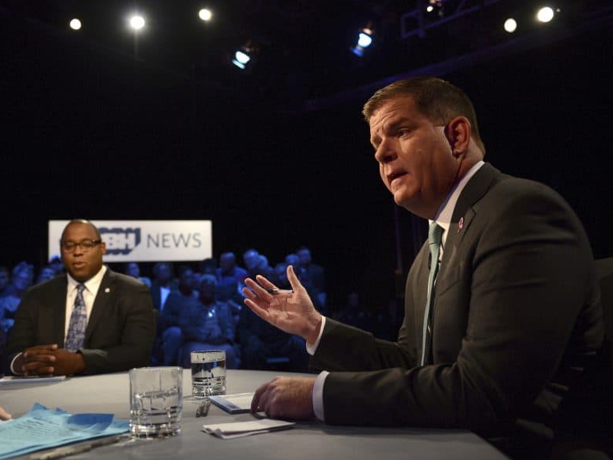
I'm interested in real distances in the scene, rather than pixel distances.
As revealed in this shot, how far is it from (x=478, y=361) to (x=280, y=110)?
8077 millimetres

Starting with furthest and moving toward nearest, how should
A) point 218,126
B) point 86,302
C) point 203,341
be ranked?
point 218,126
point 203,341
point 86,302

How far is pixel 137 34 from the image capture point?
633cm

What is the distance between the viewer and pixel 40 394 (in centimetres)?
143

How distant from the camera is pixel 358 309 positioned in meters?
6.37

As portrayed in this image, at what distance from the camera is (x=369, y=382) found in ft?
3.31

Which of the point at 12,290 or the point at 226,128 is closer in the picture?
the point at 12,290

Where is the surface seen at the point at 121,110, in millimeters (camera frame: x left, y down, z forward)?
(2813, -1814, 7798)

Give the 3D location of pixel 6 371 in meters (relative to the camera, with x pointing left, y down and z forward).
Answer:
(1.53, 0.72, 2.57)

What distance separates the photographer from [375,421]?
0.98 metres

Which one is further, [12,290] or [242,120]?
[242,120]

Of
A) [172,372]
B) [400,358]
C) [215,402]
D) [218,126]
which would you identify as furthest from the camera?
[218,126]

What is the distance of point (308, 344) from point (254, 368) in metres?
3.59

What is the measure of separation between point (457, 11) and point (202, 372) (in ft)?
18.6

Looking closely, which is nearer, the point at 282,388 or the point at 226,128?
the point at 282,388

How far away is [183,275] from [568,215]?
4.86 meters

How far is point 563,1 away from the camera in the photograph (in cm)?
545

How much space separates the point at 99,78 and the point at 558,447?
7.64m

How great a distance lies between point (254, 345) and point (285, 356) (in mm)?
304

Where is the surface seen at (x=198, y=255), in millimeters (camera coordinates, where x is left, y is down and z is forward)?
(1852, 443, 8839)

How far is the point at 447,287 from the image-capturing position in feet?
3.95

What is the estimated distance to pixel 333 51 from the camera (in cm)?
738

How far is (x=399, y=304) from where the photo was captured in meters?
7.09
